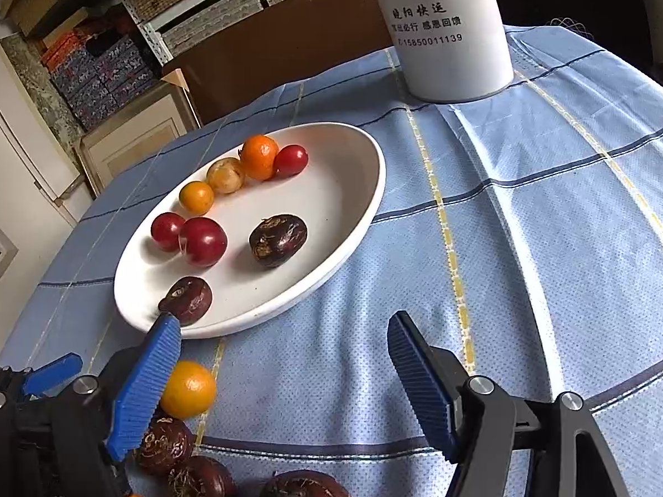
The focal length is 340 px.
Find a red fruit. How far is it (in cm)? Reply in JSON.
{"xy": [201, 238], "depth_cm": 26.1}
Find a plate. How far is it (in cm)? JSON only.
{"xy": [337, 193], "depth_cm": 28.3}
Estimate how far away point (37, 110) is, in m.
1.19
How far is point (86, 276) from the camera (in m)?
0.41
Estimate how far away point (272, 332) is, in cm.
21.5
